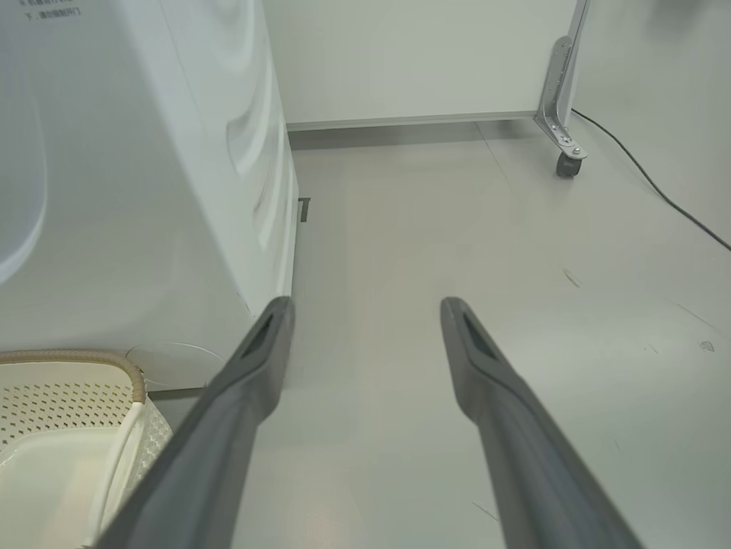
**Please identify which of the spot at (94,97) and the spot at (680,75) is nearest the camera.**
the spot at (94,97)

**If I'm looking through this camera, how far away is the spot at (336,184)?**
775 mm

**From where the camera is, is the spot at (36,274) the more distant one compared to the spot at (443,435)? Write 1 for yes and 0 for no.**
0

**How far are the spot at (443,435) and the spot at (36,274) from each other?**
415 mm

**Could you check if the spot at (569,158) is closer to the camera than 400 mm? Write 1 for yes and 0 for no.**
0

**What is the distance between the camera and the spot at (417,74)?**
757 mm

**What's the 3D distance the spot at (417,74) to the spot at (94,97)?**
691 mm

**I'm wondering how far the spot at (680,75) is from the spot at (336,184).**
1140 mm

